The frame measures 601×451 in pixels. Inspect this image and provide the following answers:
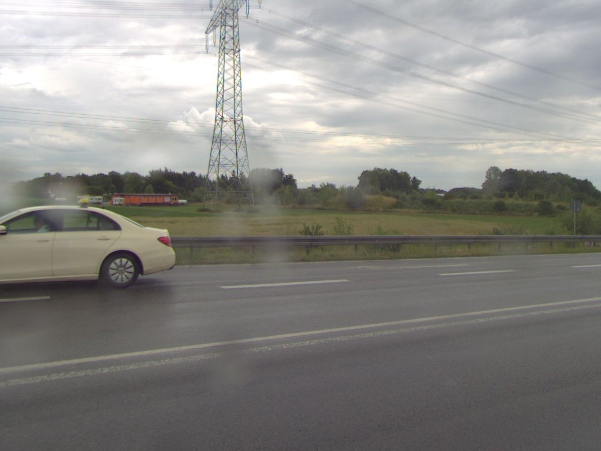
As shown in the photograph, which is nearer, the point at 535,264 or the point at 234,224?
the point at 535,264

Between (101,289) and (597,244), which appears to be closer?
(101,289)

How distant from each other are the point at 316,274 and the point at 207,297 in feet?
8.36

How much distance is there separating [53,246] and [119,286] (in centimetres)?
132

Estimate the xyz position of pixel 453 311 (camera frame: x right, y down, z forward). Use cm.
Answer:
(228, 123, 726)

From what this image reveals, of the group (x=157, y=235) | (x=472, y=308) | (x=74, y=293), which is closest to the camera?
(x=472, y=308)

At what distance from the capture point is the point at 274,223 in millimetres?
51598

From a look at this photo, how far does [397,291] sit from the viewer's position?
8.76 meters

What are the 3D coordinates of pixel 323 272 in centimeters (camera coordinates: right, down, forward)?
(52, 103, 1107)

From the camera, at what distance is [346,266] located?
41.1ft

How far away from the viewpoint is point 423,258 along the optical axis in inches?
596

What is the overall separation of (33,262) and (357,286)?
5783 millimetres

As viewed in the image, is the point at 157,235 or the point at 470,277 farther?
the point at 470,277

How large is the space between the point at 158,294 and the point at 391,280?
15.4 ft

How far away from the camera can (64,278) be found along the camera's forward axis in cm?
826

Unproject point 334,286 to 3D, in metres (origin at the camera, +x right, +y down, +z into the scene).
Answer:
(0.64, 1.11, 9.22)

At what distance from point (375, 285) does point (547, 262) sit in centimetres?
844

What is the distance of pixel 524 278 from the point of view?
1103 centimetres

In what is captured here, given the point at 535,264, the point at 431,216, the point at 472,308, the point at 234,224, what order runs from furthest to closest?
1. the point at 431,216
2. the point at 234,224
3. the point at 535,264
4. the point at 472,308

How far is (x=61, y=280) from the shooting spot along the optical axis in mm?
8244

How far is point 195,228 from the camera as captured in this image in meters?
9.47

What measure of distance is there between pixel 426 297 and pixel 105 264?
18.7 ft

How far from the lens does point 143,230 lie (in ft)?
29.1
